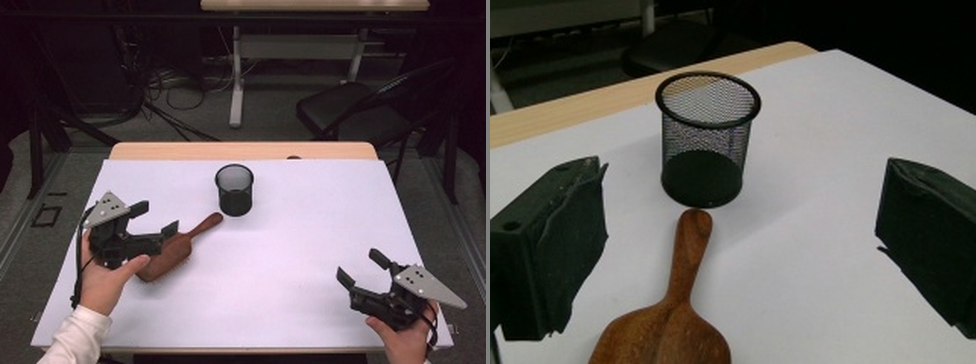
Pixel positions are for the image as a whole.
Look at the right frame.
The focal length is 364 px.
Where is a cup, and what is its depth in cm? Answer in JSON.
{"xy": [707, 135], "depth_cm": 28.9}
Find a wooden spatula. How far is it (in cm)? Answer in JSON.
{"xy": [672, 329], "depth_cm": 21.7}
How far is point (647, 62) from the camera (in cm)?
104.0
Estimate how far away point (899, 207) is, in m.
0.090
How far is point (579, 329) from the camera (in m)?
0.252
